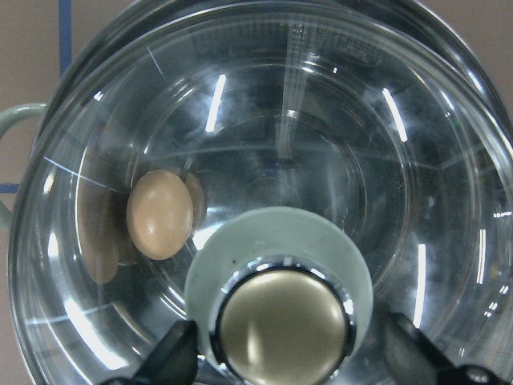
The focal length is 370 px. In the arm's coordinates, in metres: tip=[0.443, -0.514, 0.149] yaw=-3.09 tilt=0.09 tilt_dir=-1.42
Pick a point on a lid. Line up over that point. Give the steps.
Lid: pixel (307, 107)
Going straight down, the gripper lands at: (285, 326)
Gap right in the picture ≈ 0.023 m
Gap up in the picture ≈ 0.112 m
Picture right, in the arm's axes = (cos(yaw), sin(yaw)) = (cos(-3.09), sin(-3.09)) = (-0.999, -0.052)
Picture up, in the arm's axes = (-sin(yaw), cos(yaw)) = (0.052, -0.999)
Move = gap right × picture right + gap up × picture up = 0.023 × (-0.999, -0.052) + 0.112 × (0.052, -0.999) = (-0.017, -0.113) m
Target = tip + move = (0.443, -0.514) + (-0.017, -0.113) = (0.426, -0.627) m
Distance to move = √((-0.017)² + (-0.113)²) = 0.114 m
Lined up before the move (within 0.02 m)? 0.114 ≥ 0.02, so no
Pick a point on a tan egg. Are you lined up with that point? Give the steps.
Tan egg: pixel (159, 208)
Going straight down, the gripper lands at: (285, 326)
Gap right in the picture ≈ -0.073 m
Gap up in the picture ≈ 0.047 m
Picture right, in the arm's axes = (cos(yaw), sin(yaw)) = (cos(-3.09), sin(-3.09)) = (-0.999, -0.052)
Picture up, in the arm's axes = (-sin(yaw), cos(yaw)) = (0.052, -0.999)
Move = gap right × picture right + gap up × picture up = -0.073 × (-0.999, -0.052) + 0.047 × (0.052, -0.999) = (0.075, -0.043) m
Target = tip + move = (0.443, -0.514) + (0.075, -0.043) = (0.518, -0.557) m
Distance to move = √(0.075² + (-0.043)²) = 0.086 m
Lined up (within 0.02 m)? 0.086 ≥ 0.02, so no
